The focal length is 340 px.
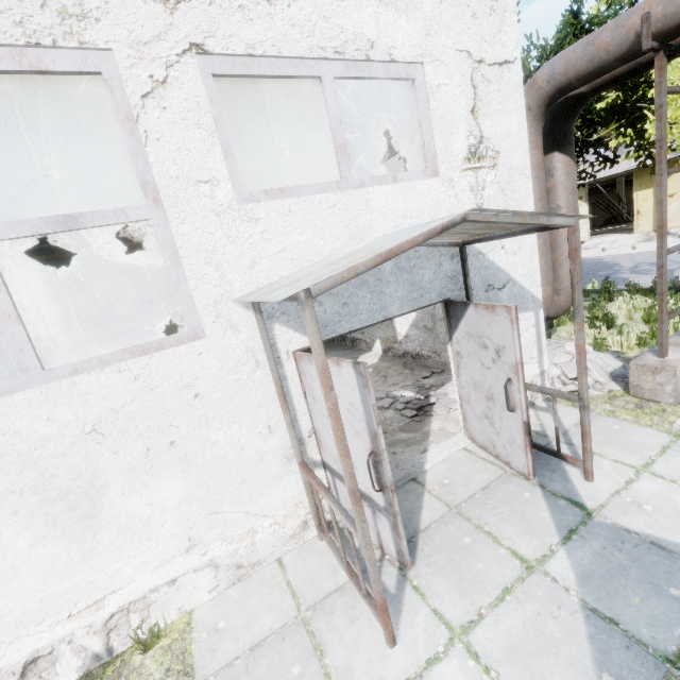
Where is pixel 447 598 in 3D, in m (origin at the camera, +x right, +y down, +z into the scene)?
(0.98, 2.36, 3.10)

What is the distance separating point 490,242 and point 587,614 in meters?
4.29

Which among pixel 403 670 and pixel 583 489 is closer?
pixel 403 670

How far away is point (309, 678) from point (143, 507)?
2.05 meters

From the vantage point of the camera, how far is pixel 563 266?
22.4 ft

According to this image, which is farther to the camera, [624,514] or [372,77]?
[372,77]

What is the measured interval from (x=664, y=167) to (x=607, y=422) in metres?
3.61

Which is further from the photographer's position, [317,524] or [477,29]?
[477,29]

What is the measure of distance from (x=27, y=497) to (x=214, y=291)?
7.61ft

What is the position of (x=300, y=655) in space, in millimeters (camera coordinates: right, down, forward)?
(-342, 2707, 2922)

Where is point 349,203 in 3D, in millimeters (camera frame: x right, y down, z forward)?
(104, -1567, 3902)

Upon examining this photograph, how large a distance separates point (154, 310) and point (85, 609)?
849cm

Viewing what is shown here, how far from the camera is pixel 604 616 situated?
2.69 metres

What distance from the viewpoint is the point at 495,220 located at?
2828 millimetres

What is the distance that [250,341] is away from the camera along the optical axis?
3.55 metres

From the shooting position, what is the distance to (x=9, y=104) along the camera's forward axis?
597 centimetres

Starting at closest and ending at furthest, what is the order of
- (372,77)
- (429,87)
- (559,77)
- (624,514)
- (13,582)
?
(13,582) → (624,514) → (372,77) → (429,87) → (559,77)

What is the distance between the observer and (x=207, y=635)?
129 inches

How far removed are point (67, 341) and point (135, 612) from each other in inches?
736

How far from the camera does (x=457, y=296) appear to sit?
4.81 m

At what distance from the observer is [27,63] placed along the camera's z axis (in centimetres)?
260

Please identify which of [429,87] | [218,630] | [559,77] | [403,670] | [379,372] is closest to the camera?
[403,670]

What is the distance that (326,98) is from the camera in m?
3.69
